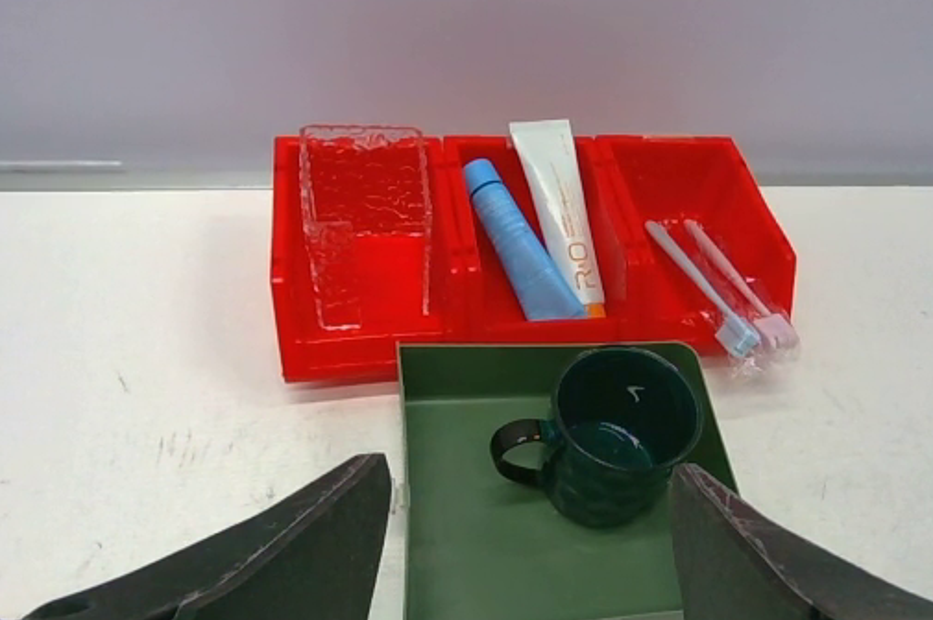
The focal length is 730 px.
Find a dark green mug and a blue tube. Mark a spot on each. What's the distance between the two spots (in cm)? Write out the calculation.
Dark green mug: pixel (625, 414), depth ≈ 48.1 cm
Blue tube: pixel (547, 298), depth ≈ 52.6 cm
Gap across the image ≈ 9.7 cm
Depth gap = 52.6 - 48.1 = 4.5 cm
Straight-line distance = √(gap across the image² + depth gap²) = √(9.7² + 4.5²) = 10.7 cm
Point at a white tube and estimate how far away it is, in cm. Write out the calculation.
Pixel: (544, 144)
Edges: (540, 223), (587, 212)
Size in the image = √((587 - 540)² + (223 - 212)²) = 48 px
Actual size ≈ 3.6 cm
Depth = focal length · actual size / size in the image = 730 · 3.6 / 48 = 54.8 cm
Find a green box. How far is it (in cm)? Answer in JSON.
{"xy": [507, 580], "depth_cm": 43.6}
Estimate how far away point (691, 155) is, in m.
0.594
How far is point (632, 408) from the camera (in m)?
0.474
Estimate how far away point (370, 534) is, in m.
0.138
